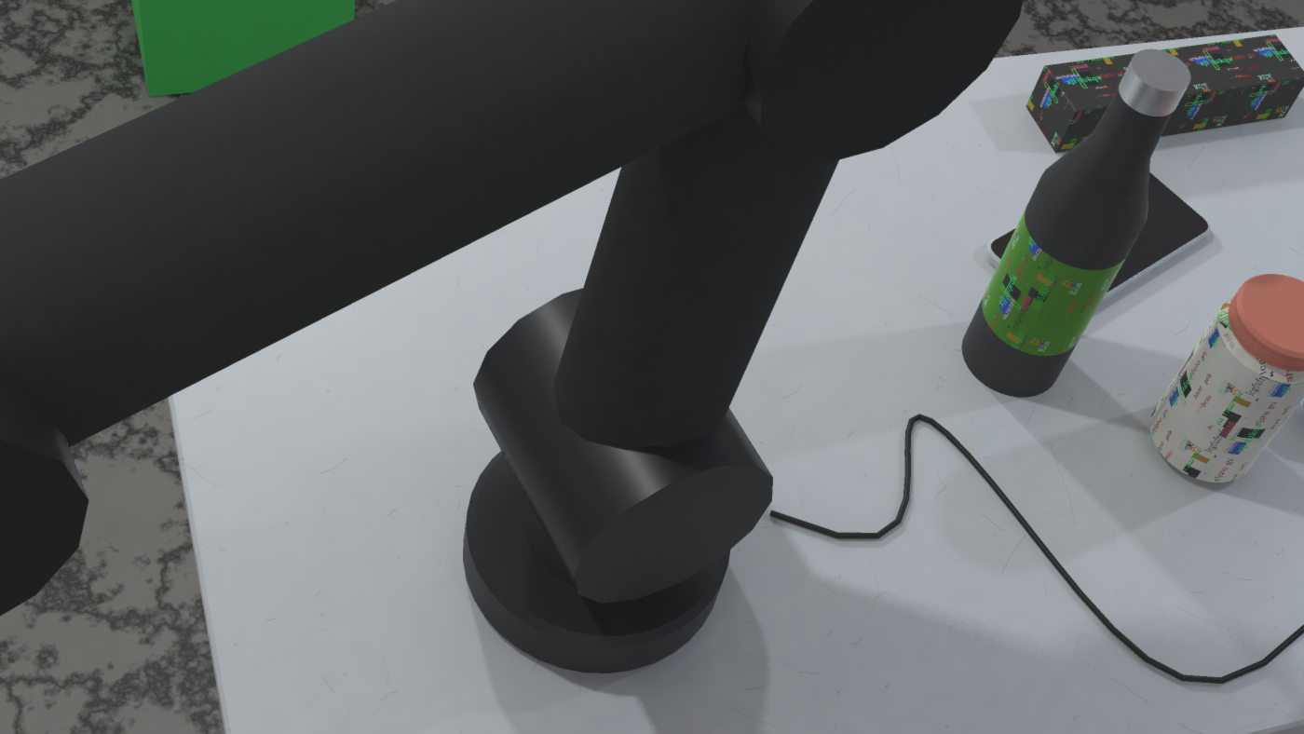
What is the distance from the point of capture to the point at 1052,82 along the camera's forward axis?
1113 mm

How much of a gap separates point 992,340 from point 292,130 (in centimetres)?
57.0

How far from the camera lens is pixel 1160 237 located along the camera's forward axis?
3.546 feet

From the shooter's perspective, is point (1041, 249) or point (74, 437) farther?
point (1041, 249)

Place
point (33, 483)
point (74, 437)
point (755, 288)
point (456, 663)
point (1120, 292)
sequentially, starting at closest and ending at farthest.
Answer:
point (33, 483) < point (74, 437) < point (755, 288) < point (456, 663) < point (1120, 292)

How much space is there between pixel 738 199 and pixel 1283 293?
0.417 meters

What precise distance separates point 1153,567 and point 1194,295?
0.215 m

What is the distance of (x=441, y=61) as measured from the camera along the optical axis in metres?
0.502

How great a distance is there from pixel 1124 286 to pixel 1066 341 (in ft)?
0.393

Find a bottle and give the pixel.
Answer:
[1073, 237]

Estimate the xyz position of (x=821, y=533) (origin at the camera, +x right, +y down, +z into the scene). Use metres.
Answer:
(0.091, 0.090, 0.911)

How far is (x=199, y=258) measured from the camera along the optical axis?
0.478 m

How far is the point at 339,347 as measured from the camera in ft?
3.076

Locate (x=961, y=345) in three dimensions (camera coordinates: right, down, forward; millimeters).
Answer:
(185, -13, 1010)

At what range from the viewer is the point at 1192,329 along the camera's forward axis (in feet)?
3.436

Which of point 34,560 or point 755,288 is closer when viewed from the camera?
point 34,560

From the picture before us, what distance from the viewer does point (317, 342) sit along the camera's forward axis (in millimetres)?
937

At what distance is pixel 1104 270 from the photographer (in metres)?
0.905
